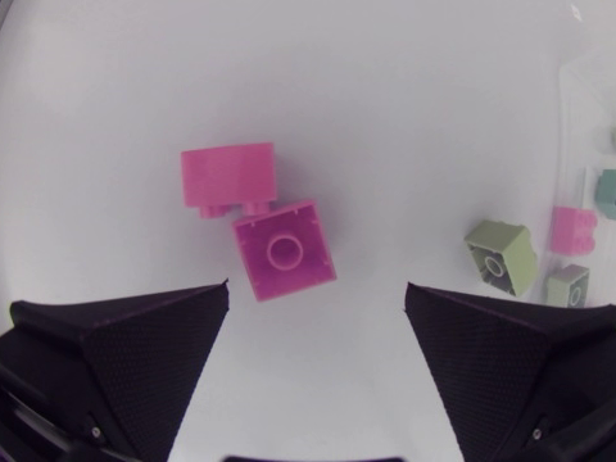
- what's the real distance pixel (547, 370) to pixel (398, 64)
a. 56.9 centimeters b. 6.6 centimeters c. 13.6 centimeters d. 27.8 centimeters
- c. 13.6 centimeters
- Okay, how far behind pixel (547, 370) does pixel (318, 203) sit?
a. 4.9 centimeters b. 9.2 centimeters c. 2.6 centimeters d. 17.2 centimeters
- b. 9.2 centimeters
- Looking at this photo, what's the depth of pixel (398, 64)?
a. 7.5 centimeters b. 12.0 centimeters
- b. 12.0 centimeters
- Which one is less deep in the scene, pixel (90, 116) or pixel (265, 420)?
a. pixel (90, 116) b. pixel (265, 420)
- a. pixel (90, 116)
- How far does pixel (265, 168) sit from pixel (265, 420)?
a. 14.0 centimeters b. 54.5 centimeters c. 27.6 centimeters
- a. 14.0 centimeters
